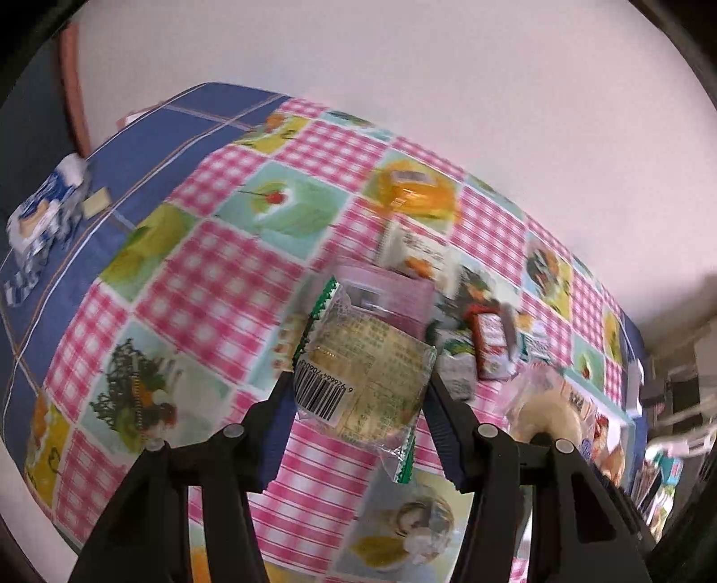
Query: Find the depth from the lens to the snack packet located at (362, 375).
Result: 105 mm.
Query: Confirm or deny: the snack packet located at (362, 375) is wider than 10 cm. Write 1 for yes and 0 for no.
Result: 0
